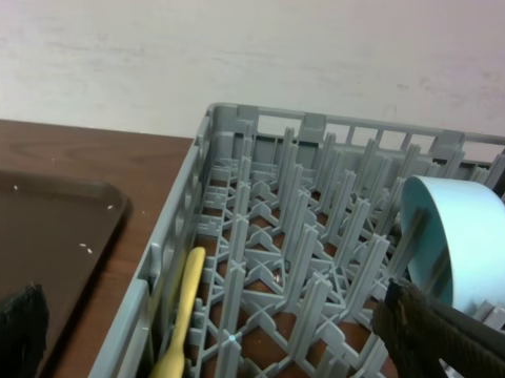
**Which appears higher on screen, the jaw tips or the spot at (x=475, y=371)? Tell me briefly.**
The jaw tips are higher in the photo.

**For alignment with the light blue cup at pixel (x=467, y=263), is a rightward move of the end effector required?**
Yes

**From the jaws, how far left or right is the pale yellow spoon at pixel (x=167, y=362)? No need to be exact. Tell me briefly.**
1in left, more or less.

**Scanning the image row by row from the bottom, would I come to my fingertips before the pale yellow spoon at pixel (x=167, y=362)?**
No.

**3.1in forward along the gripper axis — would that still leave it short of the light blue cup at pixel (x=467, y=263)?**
Yes

